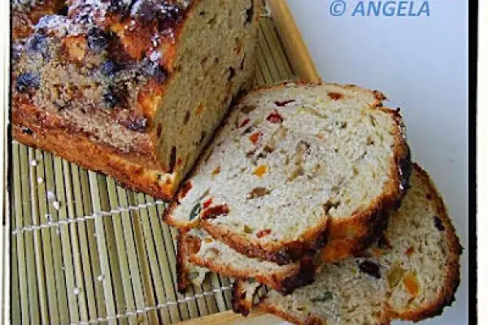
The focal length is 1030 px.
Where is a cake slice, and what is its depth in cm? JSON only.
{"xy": [298, 174], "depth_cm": 45.0}
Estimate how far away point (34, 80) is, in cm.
42.5
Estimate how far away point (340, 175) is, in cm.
44.7
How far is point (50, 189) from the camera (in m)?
0.461
